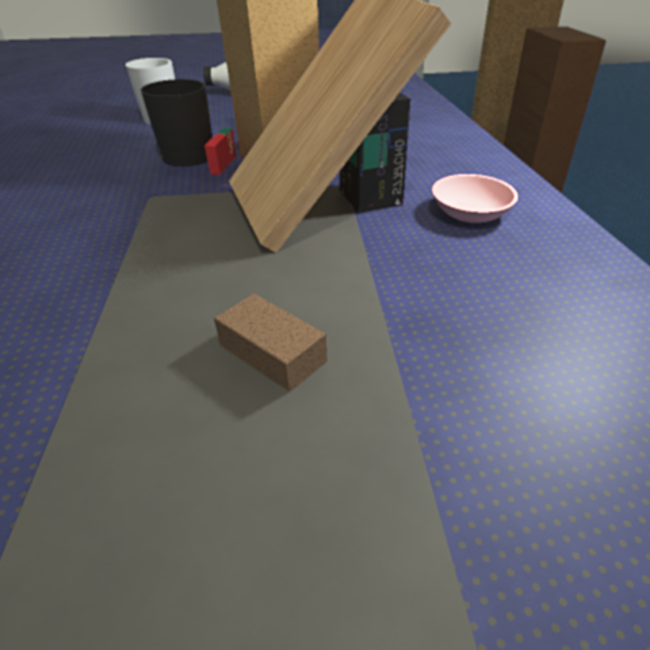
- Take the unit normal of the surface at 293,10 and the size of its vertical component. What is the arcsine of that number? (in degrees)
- 0°
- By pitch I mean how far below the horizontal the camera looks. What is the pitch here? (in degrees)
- 41°
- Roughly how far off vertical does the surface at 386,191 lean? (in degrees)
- 0°
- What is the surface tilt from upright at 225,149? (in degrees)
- 0°
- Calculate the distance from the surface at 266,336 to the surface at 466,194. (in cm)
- 32.1cm
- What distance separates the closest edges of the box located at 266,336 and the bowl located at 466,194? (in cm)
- 22.5cm
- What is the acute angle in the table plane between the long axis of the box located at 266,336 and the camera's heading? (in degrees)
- 46°
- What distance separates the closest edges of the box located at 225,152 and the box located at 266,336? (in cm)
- 29.3cm
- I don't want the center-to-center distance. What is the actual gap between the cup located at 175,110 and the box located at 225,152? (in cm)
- 1.3cm
